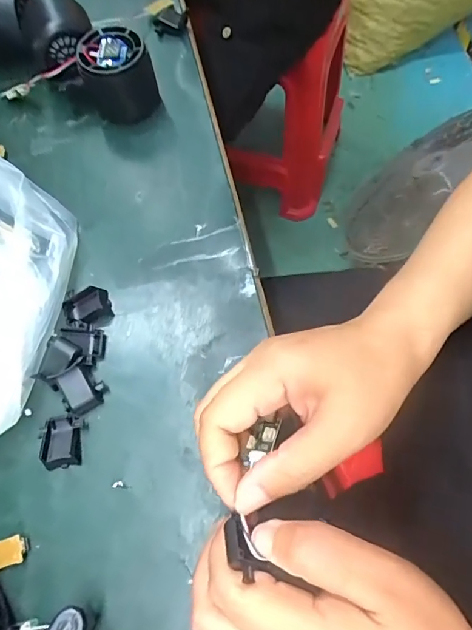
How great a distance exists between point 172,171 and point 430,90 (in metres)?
1.45

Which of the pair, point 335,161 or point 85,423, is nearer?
point 85,423

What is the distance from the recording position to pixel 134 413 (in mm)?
293

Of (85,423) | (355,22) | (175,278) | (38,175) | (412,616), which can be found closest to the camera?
(412,616)

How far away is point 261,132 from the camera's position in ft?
3.60

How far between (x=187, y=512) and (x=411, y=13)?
5.100ft

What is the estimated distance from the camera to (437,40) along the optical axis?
1458mm

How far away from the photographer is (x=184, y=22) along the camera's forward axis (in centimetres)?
41.1

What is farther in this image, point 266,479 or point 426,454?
point 426,454

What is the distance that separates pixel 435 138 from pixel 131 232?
0.94m

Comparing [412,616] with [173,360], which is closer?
[412,616]

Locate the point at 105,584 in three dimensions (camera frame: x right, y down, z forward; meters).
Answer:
(-0.078, 0.161, 0.259)

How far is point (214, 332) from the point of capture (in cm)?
30.8

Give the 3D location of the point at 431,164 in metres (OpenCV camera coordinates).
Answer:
(0.405, -0.311, 0.898)

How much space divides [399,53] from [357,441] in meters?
1.58

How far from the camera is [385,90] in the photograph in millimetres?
1447

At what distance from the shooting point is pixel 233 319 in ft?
1.02

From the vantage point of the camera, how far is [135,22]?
1.376ft

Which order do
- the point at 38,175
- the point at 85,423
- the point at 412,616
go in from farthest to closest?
the point at 38,175
the point at 85,423
the point at 412,616

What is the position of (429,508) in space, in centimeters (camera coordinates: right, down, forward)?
(12.8, 12.8, 28.6)

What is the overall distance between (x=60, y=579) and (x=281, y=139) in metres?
1.07

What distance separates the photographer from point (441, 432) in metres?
0.31

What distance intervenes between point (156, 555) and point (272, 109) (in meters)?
0.99
